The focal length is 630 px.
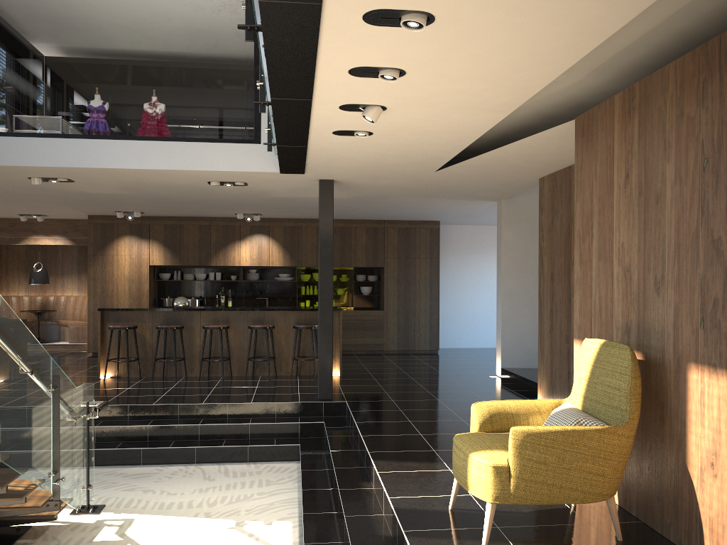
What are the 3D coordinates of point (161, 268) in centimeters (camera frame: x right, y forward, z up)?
(-417, 1300, 26)

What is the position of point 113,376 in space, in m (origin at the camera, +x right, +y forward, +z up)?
(-3.72, 9.35, -1.42)

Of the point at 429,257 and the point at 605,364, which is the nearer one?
the point at 605,364

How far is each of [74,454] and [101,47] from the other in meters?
28.6

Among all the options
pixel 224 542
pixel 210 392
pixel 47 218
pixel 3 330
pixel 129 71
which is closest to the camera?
pixel 3 330

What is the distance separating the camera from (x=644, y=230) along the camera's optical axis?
150 inches

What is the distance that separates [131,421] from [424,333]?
6831mm

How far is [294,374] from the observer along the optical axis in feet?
31.7

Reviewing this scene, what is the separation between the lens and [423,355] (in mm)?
12288

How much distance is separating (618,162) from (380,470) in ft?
9.19

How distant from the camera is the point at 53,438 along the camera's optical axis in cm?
472

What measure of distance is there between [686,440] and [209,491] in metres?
4.26

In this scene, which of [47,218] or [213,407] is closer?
[213,407]

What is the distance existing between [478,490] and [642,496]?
113 centimetres

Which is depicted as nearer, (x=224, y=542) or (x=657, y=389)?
(x=657, y=389)

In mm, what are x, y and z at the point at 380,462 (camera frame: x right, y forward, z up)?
(139, 5039, -1451)

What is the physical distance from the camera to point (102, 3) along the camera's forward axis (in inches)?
1075

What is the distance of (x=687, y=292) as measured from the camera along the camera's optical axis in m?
3.39

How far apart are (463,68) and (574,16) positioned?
2.71ft

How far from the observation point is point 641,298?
12.6ft

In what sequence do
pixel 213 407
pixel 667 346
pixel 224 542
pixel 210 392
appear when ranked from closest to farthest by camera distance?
pixel 667 346, pixel 224 542, pixel 213 407, pixel 210 392

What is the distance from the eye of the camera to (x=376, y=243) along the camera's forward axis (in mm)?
12693

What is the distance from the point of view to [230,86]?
97.9 ft
